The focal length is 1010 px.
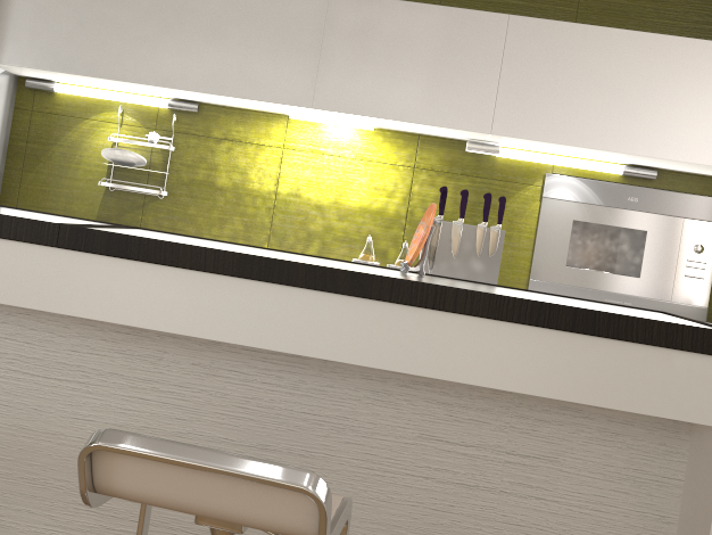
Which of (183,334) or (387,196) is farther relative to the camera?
(387,196)

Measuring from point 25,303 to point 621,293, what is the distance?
2466 mm

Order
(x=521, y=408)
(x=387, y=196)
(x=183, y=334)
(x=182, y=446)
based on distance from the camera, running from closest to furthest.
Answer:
(x=182, y=446)
(x=183, y=334)
(x=521, y=408)
(x=387, y=196)

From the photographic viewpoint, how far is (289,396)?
2372 mm

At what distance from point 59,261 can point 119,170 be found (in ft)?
6.15

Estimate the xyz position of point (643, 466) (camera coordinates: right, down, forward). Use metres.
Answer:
(0.64, 0.44, 2.35)

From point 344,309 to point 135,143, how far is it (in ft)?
6.62

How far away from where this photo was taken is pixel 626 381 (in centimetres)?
215

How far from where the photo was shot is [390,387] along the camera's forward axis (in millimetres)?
2366

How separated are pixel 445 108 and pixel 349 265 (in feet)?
4.05

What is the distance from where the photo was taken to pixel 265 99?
3.63 m

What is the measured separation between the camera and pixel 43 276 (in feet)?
7.12

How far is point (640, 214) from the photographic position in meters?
3.92

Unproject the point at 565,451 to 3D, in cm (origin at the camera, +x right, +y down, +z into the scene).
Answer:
(47, 41, 236)

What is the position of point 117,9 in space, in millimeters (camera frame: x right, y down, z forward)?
(-879, -952, 3630)

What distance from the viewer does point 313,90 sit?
3.62 m

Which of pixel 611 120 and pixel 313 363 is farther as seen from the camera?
pixel 611 120

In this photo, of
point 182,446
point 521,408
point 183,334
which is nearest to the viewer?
point 182,446

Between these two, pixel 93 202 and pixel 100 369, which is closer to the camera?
pixel 100 369

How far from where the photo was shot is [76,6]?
3633 mm

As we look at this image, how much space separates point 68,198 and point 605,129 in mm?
2080

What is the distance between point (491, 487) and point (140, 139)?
2234 millimetres

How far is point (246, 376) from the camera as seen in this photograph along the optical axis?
2.37m
